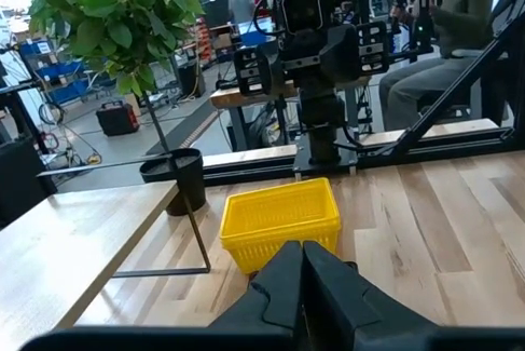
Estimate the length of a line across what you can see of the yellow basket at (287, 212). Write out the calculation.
Actual span ≈ 15.1 cm
Opposite edges: (221, 238), (338, 211)
Span in the image = √((338 − 221)² + (238 − 211)²) = 120 px
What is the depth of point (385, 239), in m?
0.489
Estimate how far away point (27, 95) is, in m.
4.005
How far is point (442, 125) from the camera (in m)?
0.768
